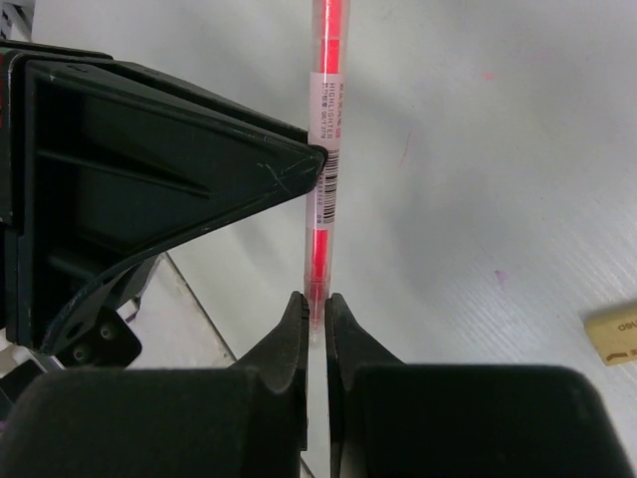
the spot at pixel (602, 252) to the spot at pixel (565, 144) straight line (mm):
57
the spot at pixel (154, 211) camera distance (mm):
124
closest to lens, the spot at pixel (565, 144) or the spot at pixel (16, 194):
spot at pixel (16, 194)
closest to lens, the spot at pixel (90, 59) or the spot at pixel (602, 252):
spot at pixel (90, 59)
